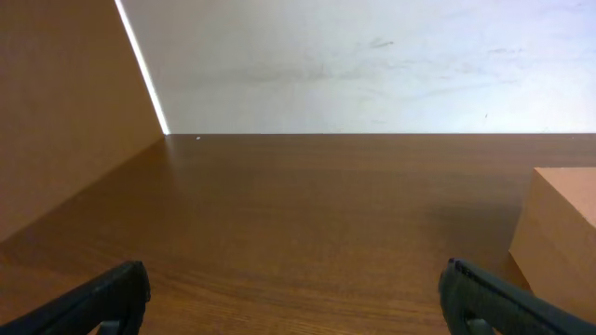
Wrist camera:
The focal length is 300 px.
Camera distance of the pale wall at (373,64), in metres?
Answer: 0.555 m, roughly.
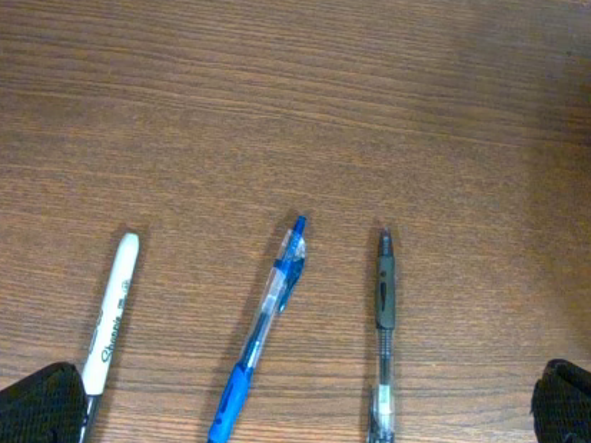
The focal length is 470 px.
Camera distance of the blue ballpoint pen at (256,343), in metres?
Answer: 0.255 m, roughly.
